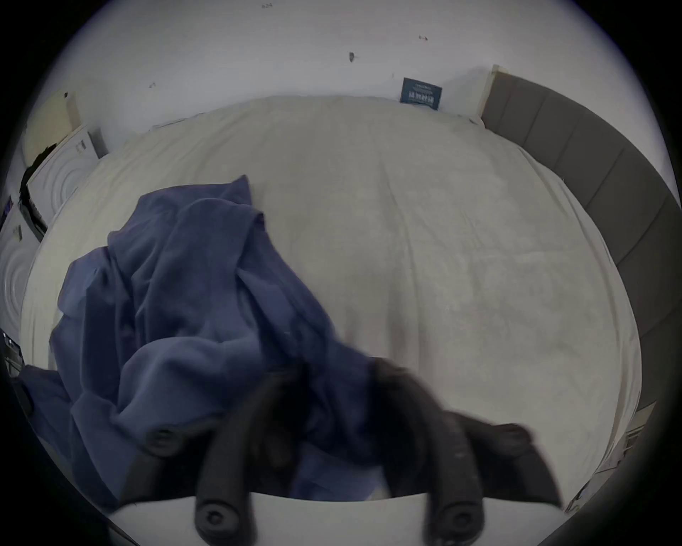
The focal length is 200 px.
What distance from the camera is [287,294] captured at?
0.12 m

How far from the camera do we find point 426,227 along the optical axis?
166 millimetres

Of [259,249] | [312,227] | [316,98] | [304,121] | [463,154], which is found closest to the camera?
[259,249]

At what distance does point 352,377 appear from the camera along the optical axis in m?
0.09

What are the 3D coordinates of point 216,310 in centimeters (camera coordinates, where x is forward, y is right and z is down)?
(11.0, -7.9, 2.3)

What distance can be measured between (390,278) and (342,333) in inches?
2.02

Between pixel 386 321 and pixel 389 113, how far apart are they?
51.0 centimetres

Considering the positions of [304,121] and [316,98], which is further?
[316,98]

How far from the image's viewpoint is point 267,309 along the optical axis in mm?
111

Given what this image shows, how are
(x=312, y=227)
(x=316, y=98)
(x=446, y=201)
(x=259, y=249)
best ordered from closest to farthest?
1. (x=259, y=249)
2. (x=312, y=227)
3. (x=446, y=201)
4. (x=316, y=98)

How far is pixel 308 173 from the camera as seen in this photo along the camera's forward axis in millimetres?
195

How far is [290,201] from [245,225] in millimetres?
52

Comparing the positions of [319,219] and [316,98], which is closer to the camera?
[319,219]

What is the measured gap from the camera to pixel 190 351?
0.08 meters

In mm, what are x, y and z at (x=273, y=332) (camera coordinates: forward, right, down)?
(108, -39, 34)

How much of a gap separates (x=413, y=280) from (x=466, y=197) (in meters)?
0.15

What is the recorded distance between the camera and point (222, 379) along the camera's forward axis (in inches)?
3.18

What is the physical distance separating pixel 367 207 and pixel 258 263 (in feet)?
0.34

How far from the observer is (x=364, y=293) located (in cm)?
13.2

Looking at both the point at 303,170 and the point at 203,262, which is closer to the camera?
the point at 203,262

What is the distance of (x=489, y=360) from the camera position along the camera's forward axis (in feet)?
0.36

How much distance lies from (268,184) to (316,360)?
17.1 centimetres

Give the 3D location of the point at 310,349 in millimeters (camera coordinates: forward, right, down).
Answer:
(106, -17, 42)
